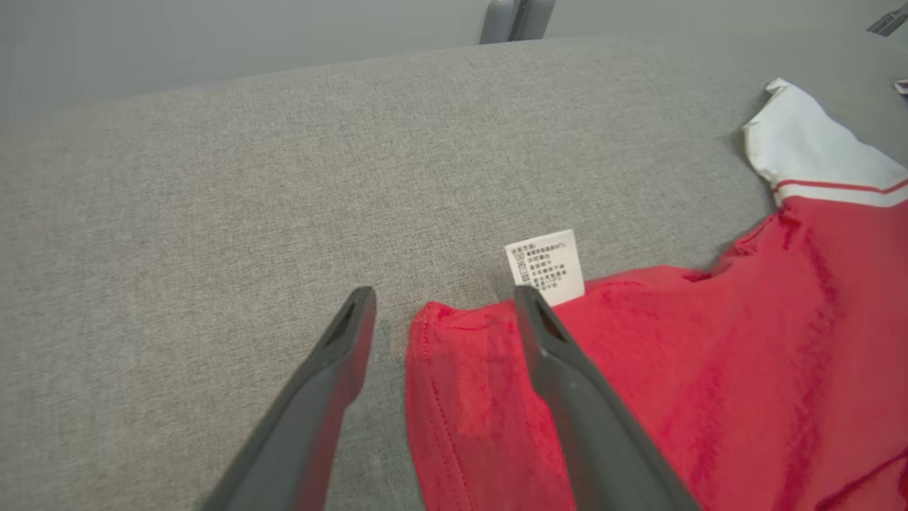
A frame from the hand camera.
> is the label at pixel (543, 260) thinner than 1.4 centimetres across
nope
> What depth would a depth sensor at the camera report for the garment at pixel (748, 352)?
approx. 16.6 centimetres
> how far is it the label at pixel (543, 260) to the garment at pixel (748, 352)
approx. 12.3 centimetres
